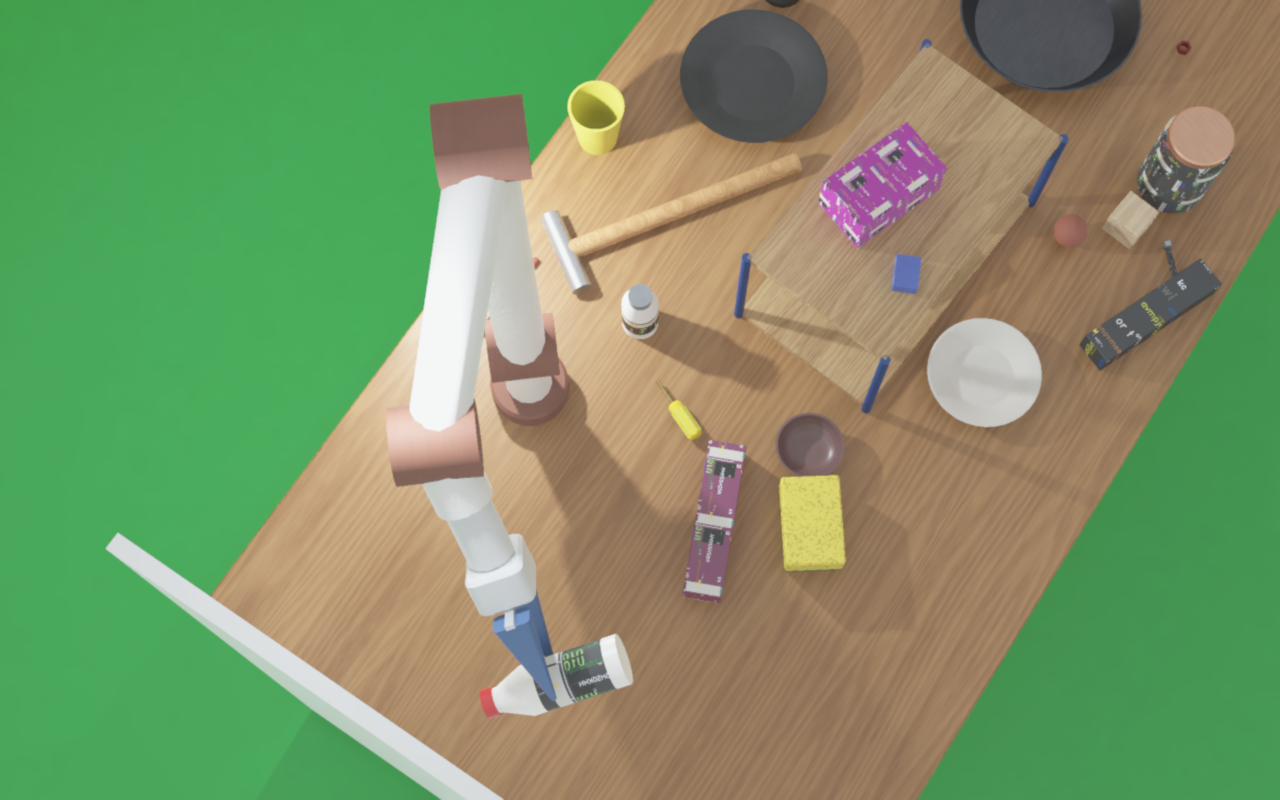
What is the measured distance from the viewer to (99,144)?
3.382 metres

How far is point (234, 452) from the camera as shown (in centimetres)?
320.8

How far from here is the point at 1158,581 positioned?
10.293ft

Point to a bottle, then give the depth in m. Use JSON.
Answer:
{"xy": [640, 312], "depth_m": 2.262}

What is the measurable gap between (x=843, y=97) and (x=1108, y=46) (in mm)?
362

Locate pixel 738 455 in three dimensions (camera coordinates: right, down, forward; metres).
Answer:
(0.120, 0.068, 2.251)

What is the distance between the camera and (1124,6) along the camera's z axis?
96.36 inches

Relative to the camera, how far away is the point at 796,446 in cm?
229.0

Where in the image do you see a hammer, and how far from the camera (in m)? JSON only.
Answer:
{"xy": [653, 218], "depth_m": 2.359}

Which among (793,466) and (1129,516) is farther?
(1129,516)

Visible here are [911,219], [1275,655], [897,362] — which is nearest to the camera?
[911,219]

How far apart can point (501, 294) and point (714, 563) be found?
0.494 meters

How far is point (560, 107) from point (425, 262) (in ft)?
1.276

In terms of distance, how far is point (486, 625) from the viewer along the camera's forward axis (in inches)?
87.76

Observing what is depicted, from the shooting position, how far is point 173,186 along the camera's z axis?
3357 millimetres

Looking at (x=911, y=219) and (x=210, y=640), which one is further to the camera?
(x=210, y=640)

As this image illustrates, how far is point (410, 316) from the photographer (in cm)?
328.1

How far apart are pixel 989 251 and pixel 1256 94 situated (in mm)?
432

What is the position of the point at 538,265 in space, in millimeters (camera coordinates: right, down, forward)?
(-131, -173, 2367)
